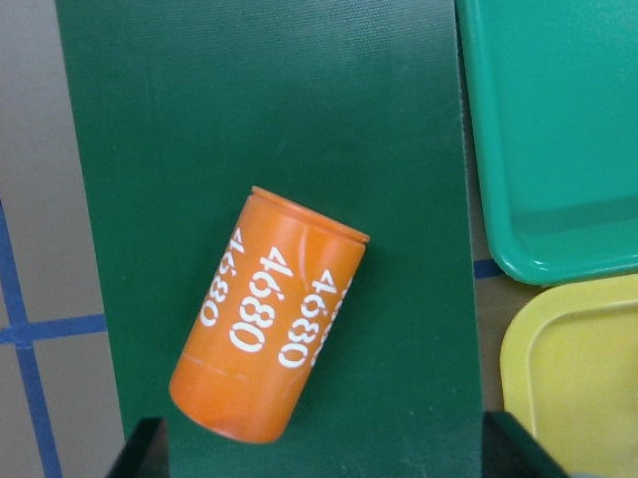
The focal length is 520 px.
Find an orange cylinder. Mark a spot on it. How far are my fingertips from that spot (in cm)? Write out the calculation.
Where the fingertips would meet: pixel (321, 427), depth ~ 16.0 cm
Orange cylinder: pixel (282, 280), depth ~ 16.6 cm
Forward = object depth - fingertip depth = 16.6 - 16.0 = 0.6 cm
Right of the fingertips ~ -1.2 cm
Down from the fingertips ~ -4.5 cm
Distance = sqrt(forward**2 + right**2 + down**2) = sqrt(0.6**2 + (-1.2)**2 + (-4.5)**2) = 4.7 cm
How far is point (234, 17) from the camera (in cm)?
19.6
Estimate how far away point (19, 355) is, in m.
0.287
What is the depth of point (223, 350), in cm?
17.2
